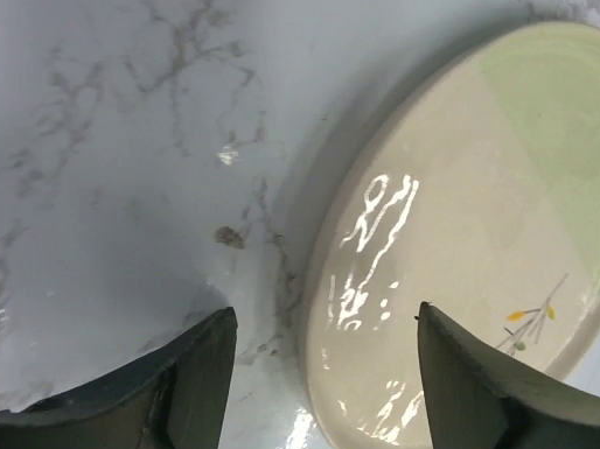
Which way must you shift to be aligned with the cream plate at pixel 494,204: left or right?

right

If the end effector travels 0.042 m straight along where it's pointed, does it stop short of the cream plate at pixel 494,204? Yes or no?

yes

